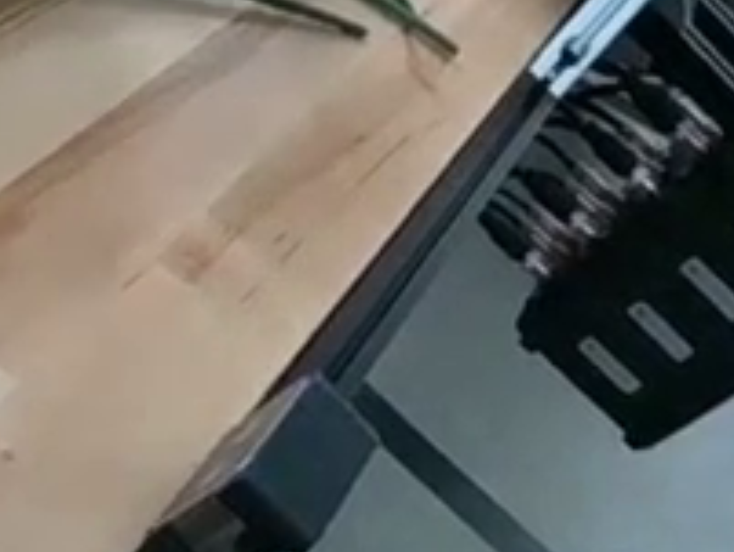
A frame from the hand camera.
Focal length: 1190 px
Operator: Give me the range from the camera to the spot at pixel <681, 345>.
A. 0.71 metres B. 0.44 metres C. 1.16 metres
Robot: A
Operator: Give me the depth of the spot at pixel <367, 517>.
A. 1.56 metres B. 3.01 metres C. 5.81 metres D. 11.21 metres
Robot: A
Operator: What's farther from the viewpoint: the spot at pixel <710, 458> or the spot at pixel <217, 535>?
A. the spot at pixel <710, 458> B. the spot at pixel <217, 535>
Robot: A
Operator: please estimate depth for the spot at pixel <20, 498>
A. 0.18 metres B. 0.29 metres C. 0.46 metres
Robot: B
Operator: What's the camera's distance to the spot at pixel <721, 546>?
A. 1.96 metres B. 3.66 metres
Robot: A
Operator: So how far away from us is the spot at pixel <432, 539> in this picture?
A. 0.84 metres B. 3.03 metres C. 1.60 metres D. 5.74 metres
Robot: C
